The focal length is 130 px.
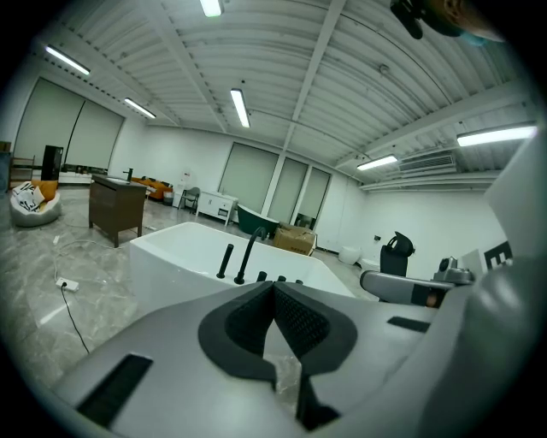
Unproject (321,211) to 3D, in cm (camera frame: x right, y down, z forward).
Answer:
(165.2, -24.4, 419.7)

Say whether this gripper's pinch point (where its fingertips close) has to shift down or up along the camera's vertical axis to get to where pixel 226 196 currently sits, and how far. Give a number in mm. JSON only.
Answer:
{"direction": "up", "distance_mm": 703}

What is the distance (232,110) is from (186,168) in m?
2.359

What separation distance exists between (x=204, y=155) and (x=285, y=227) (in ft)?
11.270

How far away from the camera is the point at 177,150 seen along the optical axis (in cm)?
350.0

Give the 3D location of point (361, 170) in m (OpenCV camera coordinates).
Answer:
(2.894, -1.571, 3.574)

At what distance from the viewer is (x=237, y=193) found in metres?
4.032

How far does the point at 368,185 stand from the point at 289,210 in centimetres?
279.7

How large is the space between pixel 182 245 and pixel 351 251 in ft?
13.496

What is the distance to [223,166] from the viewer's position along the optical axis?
3.794 meters

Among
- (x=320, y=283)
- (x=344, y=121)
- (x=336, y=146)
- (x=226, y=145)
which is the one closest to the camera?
(x=320, y=283)

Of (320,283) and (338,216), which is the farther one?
(338,216)

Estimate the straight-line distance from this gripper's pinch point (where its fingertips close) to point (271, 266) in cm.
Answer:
126.0

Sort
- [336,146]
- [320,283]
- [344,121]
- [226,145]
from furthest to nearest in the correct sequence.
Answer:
1. [226,145]
2. [336,146]
3. [344,121]
4. [320,283]

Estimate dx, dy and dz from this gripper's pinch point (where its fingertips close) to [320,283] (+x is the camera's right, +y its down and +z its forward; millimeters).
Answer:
(445, 567, 1015)

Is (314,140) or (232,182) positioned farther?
(232,182)

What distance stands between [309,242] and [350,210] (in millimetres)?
2666

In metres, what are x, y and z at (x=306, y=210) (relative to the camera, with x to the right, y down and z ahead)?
(1.127, -0.300, 4.246)

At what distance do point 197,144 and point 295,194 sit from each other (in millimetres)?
3670

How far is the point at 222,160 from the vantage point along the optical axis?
3.764m

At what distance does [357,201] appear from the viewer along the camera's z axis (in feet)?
13.846

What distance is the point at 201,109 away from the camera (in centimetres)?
255.2

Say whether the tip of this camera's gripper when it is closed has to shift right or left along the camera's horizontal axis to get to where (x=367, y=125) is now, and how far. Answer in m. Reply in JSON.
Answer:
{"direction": "right", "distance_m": 1.750}

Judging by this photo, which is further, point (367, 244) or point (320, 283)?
point (367, 244)

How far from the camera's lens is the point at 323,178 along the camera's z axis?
4147 millimetres

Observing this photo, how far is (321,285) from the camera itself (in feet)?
3.575

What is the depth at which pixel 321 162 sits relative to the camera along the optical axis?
381.2cm
